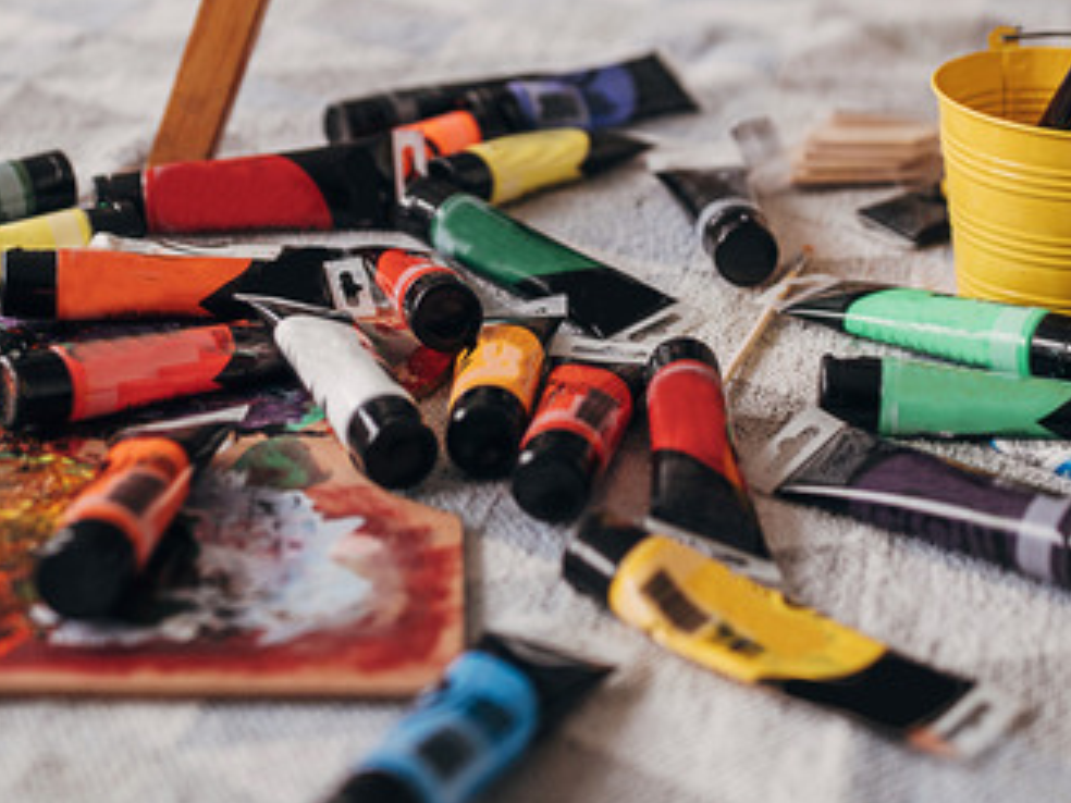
Find the depth of the yellow metal bucket at pixel x=1056, y=190. Answer: 99.6 cm.
Give me the range from the camera to the green paint tube at pixel x=964, y=331. Answer: 100.0 cm.
Give me the range from the camera to the black paint tube at pixel x=968, y=510. Answer: 89.1 cm.
In this picture, how far from the camera is the paint tube at pixel x=775, y=641? Answer: 84.3 cm.
Depth estimate for the surface at x=964, y=399, please. Answer: 95.8 cm.
Give me the range from the camera to the surface at x=981, y=563. Answer: 89.3 cm.
How far is the surface at x=899, y=321 from where the picture was taken? Answer: 102.5 cm.
What is the depth value of the surface at x=723, y=798? Answer: 79.1 cm.
